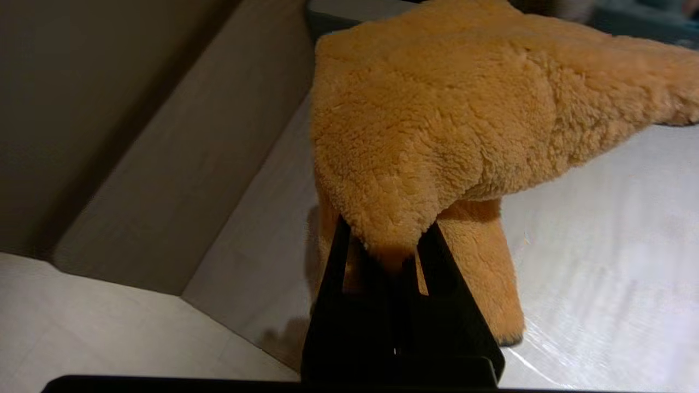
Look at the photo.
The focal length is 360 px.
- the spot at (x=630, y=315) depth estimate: 301 millimeters
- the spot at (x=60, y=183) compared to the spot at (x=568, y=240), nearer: the spot at (x=60, y=183)
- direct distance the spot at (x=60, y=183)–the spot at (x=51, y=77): 74 millimeters
